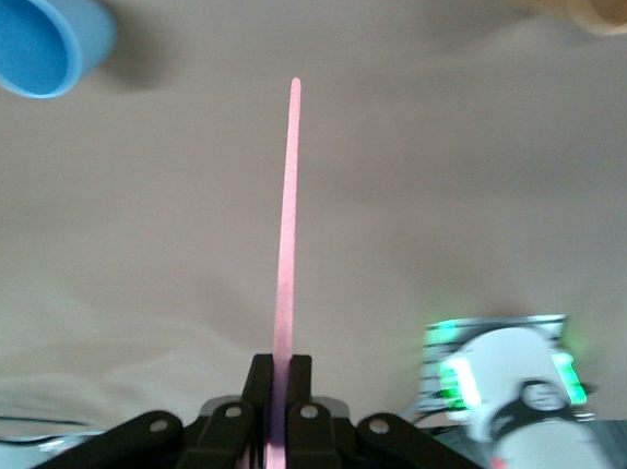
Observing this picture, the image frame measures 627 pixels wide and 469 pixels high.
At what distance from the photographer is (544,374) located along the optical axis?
0.559 meters

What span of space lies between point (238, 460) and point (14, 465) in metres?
1.047

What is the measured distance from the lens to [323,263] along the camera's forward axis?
55.9 cm

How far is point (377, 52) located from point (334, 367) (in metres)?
0.473

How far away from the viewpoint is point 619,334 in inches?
24.82

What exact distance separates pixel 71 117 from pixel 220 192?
6.93 inches

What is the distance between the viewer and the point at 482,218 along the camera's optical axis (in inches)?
20.36

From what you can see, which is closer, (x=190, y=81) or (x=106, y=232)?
(x=190, y=81)

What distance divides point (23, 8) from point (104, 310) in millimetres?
404

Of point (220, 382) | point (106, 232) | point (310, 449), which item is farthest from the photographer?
point (220, 382)

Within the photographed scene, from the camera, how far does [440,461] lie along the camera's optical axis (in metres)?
0.097

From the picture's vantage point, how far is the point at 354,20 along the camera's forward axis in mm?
394

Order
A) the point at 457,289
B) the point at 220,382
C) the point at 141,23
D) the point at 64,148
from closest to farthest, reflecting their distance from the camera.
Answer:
the point at 141,23 → the point at 64,148 → the point at 457,289 → the point at 220,382

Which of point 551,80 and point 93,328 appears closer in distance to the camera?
point 551,80

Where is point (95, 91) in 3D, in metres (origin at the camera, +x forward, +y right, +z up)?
(0.432, -0.226, 0.149)

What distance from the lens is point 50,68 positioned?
36.7 centimetres

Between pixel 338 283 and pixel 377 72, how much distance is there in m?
0.279

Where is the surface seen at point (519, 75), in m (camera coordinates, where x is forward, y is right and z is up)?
(0.421, 0.208, 0.161)

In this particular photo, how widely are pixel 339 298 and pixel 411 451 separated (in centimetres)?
49.4

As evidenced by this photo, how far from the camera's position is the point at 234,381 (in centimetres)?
69.8

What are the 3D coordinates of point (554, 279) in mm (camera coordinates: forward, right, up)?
(572, 327, -61)

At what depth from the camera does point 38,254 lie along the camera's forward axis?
55.2 cm
